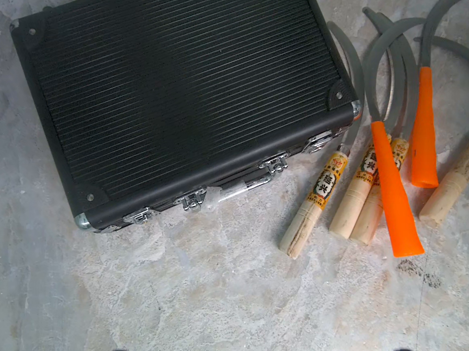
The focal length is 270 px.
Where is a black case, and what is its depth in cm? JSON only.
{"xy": [179, 84], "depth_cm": 26.6}
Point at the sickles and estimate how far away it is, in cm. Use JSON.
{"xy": [398, 193], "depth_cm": 28.8}
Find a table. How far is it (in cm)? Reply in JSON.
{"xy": [254, 315], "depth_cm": 30.9}
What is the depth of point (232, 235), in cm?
31.6
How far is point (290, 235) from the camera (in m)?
0.302
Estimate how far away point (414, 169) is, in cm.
32.3
